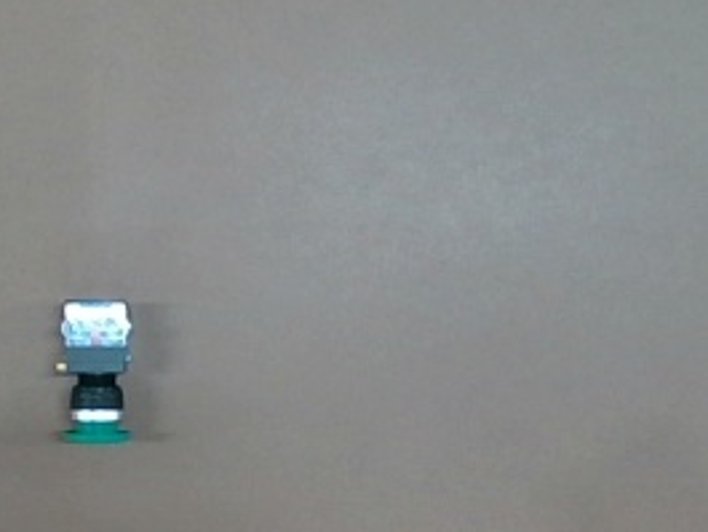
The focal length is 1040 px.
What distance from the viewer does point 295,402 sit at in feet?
1.893

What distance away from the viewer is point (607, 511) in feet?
1.948

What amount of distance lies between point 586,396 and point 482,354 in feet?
0.206

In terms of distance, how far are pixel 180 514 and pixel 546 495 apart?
0.207 metres

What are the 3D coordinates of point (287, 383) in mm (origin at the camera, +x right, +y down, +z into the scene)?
(-38, 66, 577)

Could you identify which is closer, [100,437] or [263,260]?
[100,437]

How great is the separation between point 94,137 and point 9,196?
57mm

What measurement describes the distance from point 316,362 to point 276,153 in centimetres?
11.6

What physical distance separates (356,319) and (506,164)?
0.115m

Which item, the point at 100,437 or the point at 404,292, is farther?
the point at 404,292

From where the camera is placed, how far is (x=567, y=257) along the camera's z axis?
592 mm

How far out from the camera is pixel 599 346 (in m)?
0.594

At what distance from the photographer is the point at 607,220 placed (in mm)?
594

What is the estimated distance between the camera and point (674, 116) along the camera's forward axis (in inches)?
23.51

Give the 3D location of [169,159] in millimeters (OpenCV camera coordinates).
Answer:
(-102, -58, 571)

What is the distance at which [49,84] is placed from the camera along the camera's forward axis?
56.4cm

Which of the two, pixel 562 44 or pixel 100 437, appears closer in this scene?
pixel 100 437

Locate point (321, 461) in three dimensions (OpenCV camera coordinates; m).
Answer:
(-0.018, 0.110, 0.578)

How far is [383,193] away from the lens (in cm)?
58.2

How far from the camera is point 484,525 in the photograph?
1.925 feet

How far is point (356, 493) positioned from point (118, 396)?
0.145m
